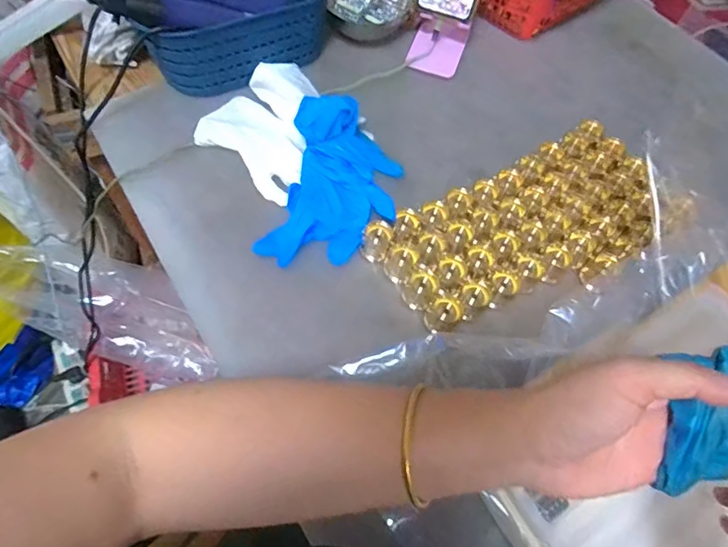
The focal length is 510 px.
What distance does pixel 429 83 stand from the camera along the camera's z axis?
0.63m

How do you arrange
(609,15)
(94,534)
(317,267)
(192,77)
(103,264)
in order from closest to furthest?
(94,534) → (317,267) → (192,77) → (609,15) → (103,264)

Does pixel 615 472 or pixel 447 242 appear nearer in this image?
pixel 615 472

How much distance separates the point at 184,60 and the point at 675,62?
659 mm

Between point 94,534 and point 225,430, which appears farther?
point 225,430

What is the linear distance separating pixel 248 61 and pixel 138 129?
144mm

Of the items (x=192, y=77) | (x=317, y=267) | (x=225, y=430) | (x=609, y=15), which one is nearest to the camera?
(x=225, y=430)

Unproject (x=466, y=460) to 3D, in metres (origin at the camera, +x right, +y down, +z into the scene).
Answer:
(0.054, 0.097, 0.276)

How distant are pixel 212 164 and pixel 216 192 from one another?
0.04 m

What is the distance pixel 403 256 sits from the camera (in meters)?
0.48

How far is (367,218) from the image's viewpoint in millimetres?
494

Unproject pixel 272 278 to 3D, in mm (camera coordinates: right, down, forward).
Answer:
(-86, 4, 474)

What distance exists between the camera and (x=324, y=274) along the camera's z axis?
0.48m

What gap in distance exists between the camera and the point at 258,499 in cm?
26.7

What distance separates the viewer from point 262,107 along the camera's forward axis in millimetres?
548

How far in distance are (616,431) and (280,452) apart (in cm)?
16.7

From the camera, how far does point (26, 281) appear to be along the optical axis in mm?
879

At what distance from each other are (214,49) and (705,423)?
1.771ft

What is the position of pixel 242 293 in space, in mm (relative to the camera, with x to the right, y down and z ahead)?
(-113, 17, 468)

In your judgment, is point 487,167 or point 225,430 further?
point 487,167

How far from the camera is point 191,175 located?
0.52 metres

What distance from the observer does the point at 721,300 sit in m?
0.31

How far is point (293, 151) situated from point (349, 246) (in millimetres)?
129
